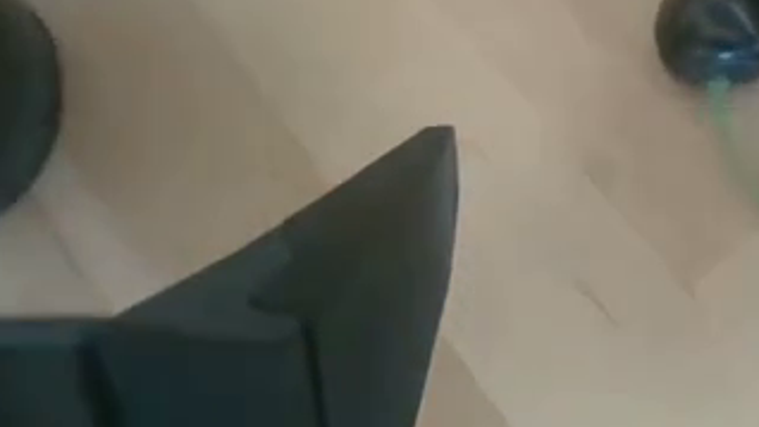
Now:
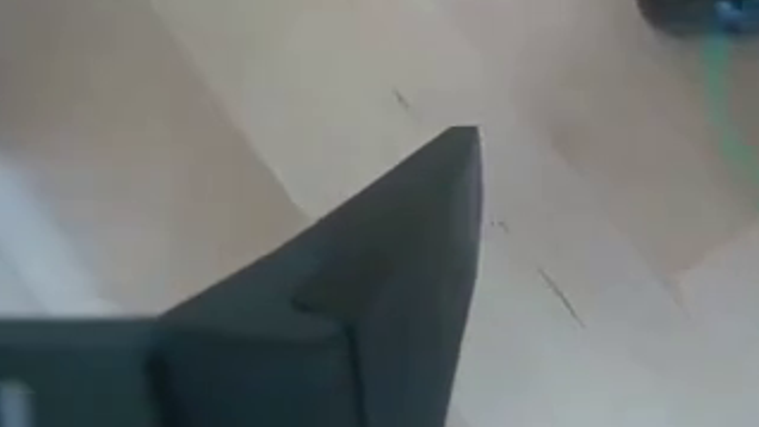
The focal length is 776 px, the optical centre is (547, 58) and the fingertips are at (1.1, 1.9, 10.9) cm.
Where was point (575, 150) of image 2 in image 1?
[605, 177]
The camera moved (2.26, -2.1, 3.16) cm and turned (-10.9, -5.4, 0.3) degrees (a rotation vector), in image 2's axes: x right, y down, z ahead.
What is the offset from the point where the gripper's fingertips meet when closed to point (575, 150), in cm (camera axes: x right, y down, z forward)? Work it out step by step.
Same point in image 1: (605, 177)
Lens distortion: small
With the camera's turn undone = (605, 177) rotated by (10.9, 5.4, -0.3) degrees = (679, 28)
Shift in y = 28 − 150 = -122 px
Pixels from centre = 28 − 58 = -30 px
Depth = (focal length × move down − pixels from centre × move ahead) / shift = (776 × (-2.1) − (-30) × 3.16) / (-122) = (-1629.6 − (-94.8)) / (-122) = -1534.8 / (-122) = 12.6 cm
Right of the camera = (x − centre x) × depth / focal length = (575 − 547) × 12.6 / 776 = 0.5 cm
Down from the camera = (y − centre y) × depth / focal length = (150 − 58) × 12.6 / 776 = 1.5 cm
From the fingertips = (right, down, depth) − fingertips = (0.5, 1.5, 12.6) − (1.1, 1.9, 10.9) = (-0.6, -0.4, 1.7) cm
Is that point where the fingertips would close? no
